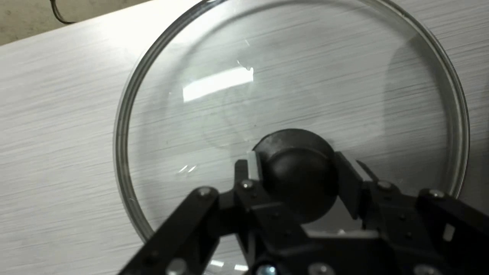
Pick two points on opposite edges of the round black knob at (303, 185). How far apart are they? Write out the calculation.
Actual size ≈ 5.5 cm
Opposite edges: (287, 129), (314, 220)
Size in pixels = √((314 − 287)² + (220 − 129)²) = 95 px
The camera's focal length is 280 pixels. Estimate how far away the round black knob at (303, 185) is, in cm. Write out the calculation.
Distance from the camera = focal length × actual size ÷ size in pixels = 280 × 5.5 ÷ 95 = 16.2 cm
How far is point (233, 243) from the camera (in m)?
0.243
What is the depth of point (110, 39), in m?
0.221
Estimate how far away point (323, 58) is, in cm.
20.8
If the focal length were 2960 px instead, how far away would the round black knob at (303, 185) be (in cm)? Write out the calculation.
Distance from the camera = focal length × actual size ÷ size in pixels = 2960 × 5.5 ÷ 95 = 171.4 cm
